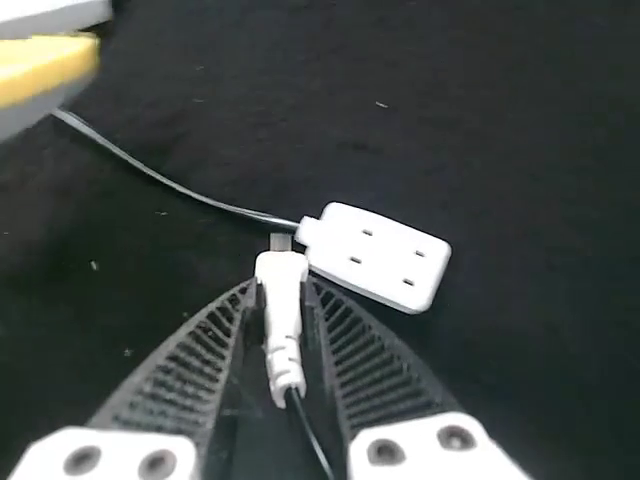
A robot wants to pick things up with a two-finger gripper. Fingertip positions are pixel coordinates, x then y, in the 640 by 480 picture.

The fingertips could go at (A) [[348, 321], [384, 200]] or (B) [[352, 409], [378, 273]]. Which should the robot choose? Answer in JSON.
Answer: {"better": "A", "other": "finger_hits_object"}

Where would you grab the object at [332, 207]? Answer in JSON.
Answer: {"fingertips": [[338, 316], [387, 202]]}

